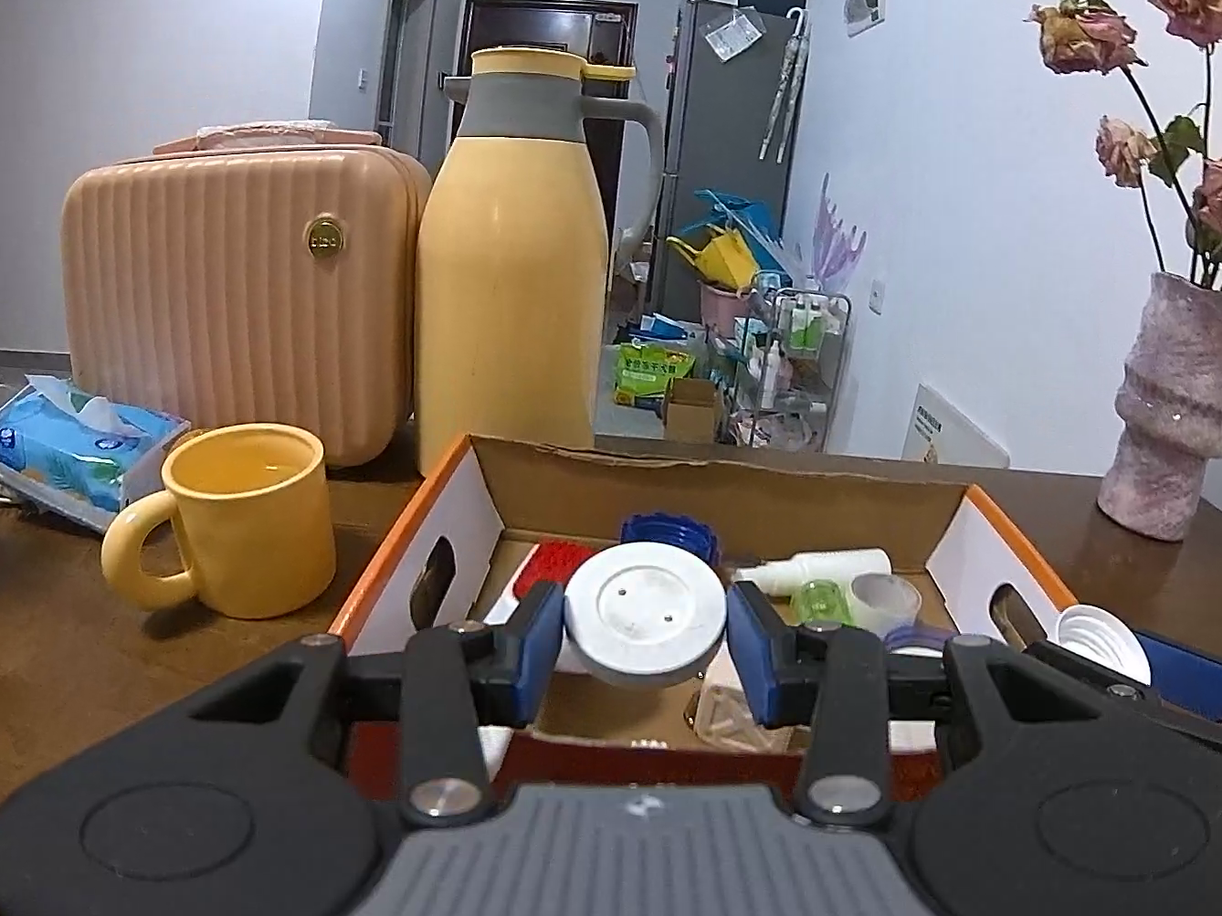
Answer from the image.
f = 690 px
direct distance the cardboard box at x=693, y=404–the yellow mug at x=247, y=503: 194.8 centimeters.
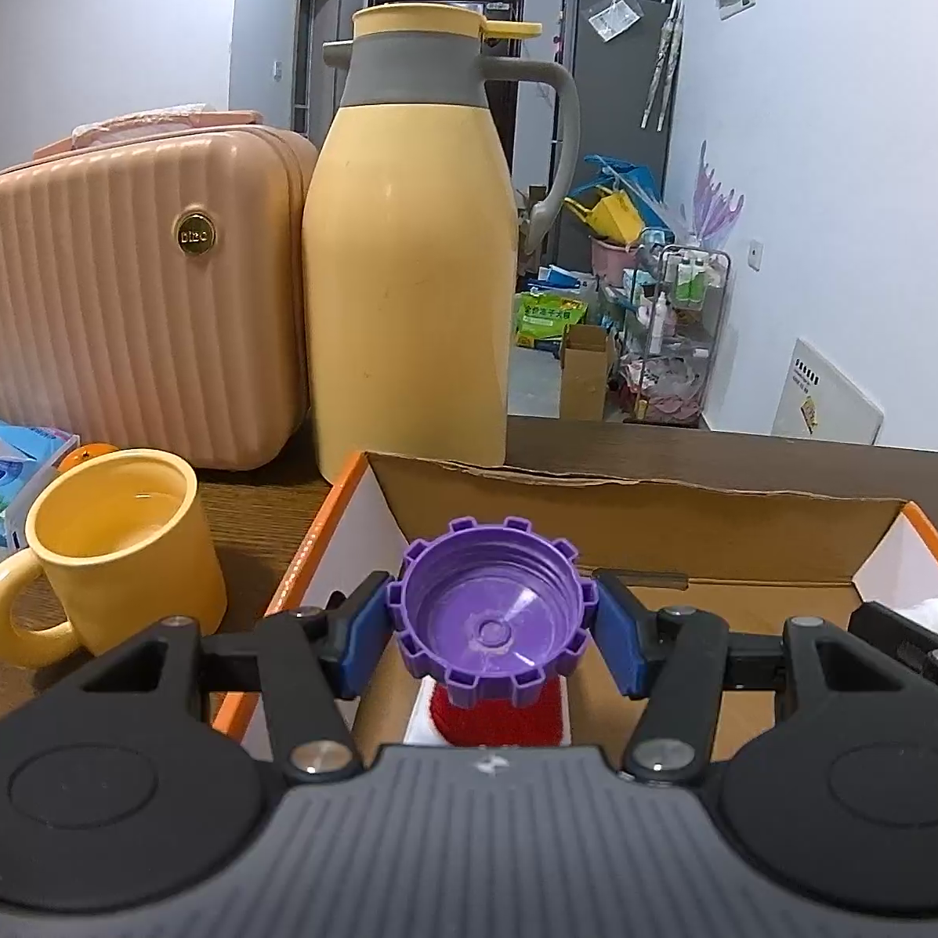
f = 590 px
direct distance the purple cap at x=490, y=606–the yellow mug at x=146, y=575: 16.8 centimeters.
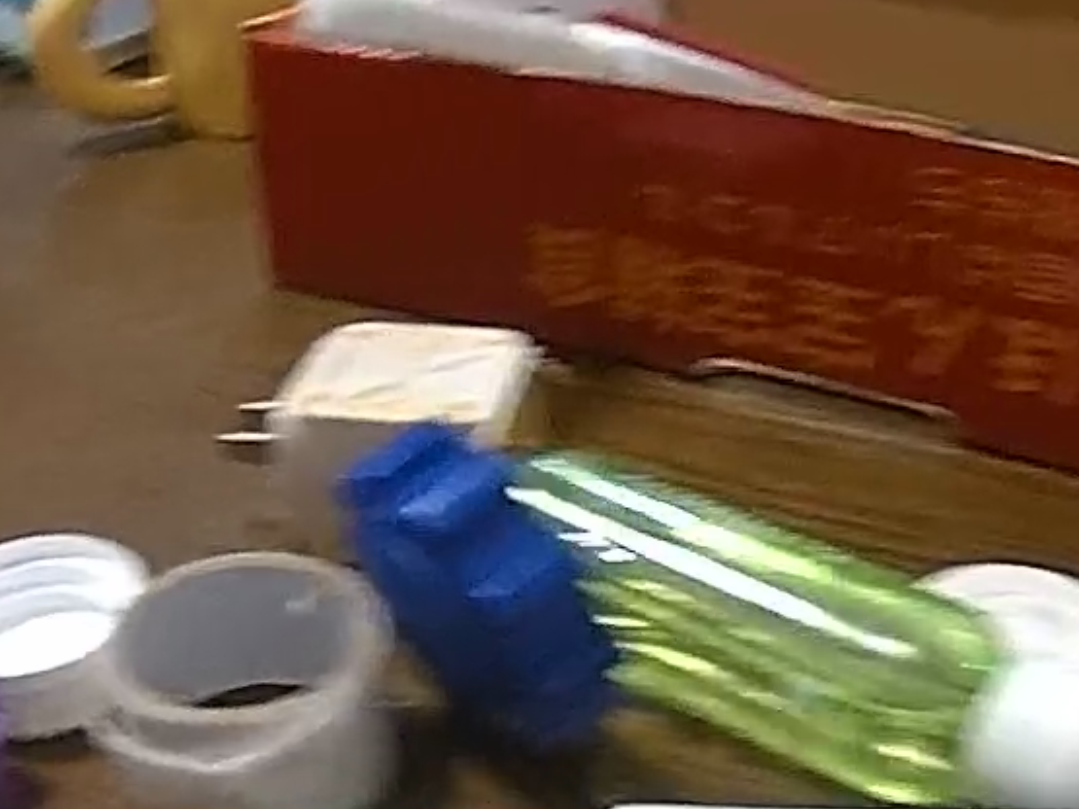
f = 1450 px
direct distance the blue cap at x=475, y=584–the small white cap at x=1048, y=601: 10.8 centimeters.
